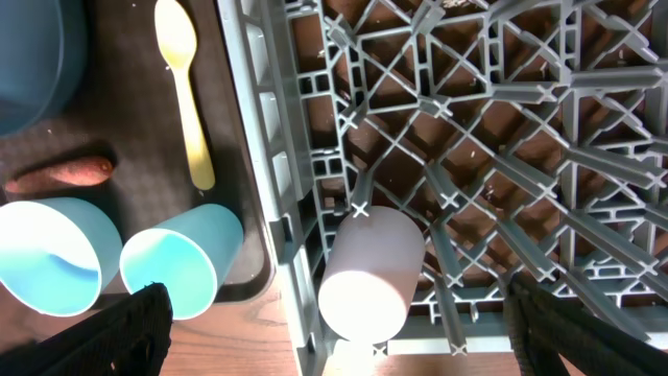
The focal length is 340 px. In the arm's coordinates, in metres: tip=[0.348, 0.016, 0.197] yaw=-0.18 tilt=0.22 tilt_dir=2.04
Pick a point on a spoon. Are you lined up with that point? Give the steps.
Spoon: at (174, 30)
Where the gripper would land: (358, 192)
Error right in the picture ~ -0.155 m
Error up in the picture ~ 0.111 m
Picture right, in the arm's axes = (cos(yaw), sin(yaw)) = (cos(-0.18), sin(-0.18)) = (0.984, -0.179)
Picture up, in the arm's axes = (-sin(yaw), cos(yaw)) = (0.179, 0.984)
Move = error right * picture right + error up * picture up = -0.155 * (0.984, -0.179) + 0.111 * (0.179, 0.984) = (-0.133, 0.137) m
New position = tip + move = (0.348, 0.016) + (-0.133, 0.137) = (0.215, 0.153) m
Length of the move = sqrt((-0.133)**2 + 0.137**2) = 0.191 m
Lined up (within 0.02 m)? 0.191 >= 0.02, so no
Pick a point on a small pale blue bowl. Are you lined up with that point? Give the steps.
Small pale blue bowl: at (61, 245)
Where the gripper would land: (358, 192)
Error right in the picture ~ -0.320 m
Error up in the picture ~ -0.097 m
Picture right, in the arm's axes = (cos(yaw), sin(yaw)) = (cos(-0.18), sin(-0.18)) = (0.984, -0.179)
Picture up, in the arm's axes = (-sin(yaw), cos(yaw)) = (0.179, 0.984)
Move = error right * picture right + error up * picture up = -0.320 * (0.984, -0.179) + (-0.097) * (0.179, 0.984) = (-0.332, -0.038) m
New position = tip + move = (0.348, 0.016) + (-0.332, -0.038) = (0.016, -0.022) m
Length of the move = sqrt((-0.332)**2 + (-0.038)**2) = 0.334 m
Lined up (within 0.02 m)? 0.334 >= 0.02, so no
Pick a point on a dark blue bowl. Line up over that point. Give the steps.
Dark blue bowl: at (43, 24)
Where the gripper would land: (358, 192)
Error right in the picture ~ -0.284 m
Error up in the picture ~ 0.119 m
Picture right, in the arm's axes = (cos(yaw), sin(yaw)) = (cos(-0.18), sin(-0.18)) = (0.984, -0.179)
Picture up, in the arm's axes = (-sin(yaw), cos(yaw)) = (0.179, 0.984)
Move = error right * picture right + error up * picture up = -0.284 * (0.984, -0.179) + 0.119 * (0.179, 0.984) = (-0.258, 0.168) m
New position = tip + move = (0.348, 0.016) + (-0.258, 0.168) = (0.090, 0.184) m
Length of the move = sqrt((-0.258)**2 + 0.168**2) = 0.308 m
Lined up before the move (within 0.02 m)? 0.308 >= 0.02, so no
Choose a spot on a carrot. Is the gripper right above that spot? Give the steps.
Carrot: at (87, 171)
Where the gripper would land: (358, 192)
Error right in the picture ~ -0.247 m
Error up in the picture ~ -0.007 m (measured parallel to the ground, though from here the point appears above the landing spot)
Picture right, in the arm's axes = (cos(yaw), sin(yaw)) = (cos(-0.18), sin(-0.18)) = (0.984, -0.179)
Picture up, in the arm's axes = (-sin(yaw), cos(yaw)) = (0.179, 0.984)
Move = error right * picture right + error up * picture up = -0.247 * (0.984, -0.179) + (-0.007) * (0.179, 0.984) = (-0.244, 0.037) m
New position = tip + move = (0.348, 0.016) + (-0.244, 0.037) = (0.104, 0.053) m
Length of the move = sqrt((-0.244)**2 + 0.037**2) = 0.247 m
Lined up (within 0.02 m)? 0.247 >= 0.02, so no
